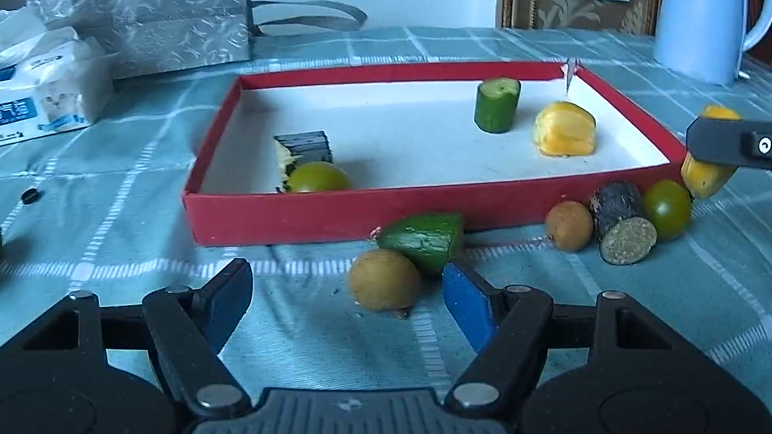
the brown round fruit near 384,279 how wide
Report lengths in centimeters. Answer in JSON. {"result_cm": 3.2}
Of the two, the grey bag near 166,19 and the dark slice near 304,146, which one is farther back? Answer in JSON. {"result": "grey bag"}
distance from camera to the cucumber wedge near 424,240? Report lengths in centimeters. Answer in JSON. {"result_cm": 19.2}
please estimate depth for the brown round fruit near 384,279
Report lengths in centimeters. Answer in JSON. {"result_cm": 17.5}
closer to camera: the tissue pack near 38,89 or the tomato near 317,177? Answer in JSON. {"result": "tomato"}
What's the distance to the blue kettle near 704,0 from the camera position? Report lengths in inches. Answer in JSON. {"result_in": 16.9}
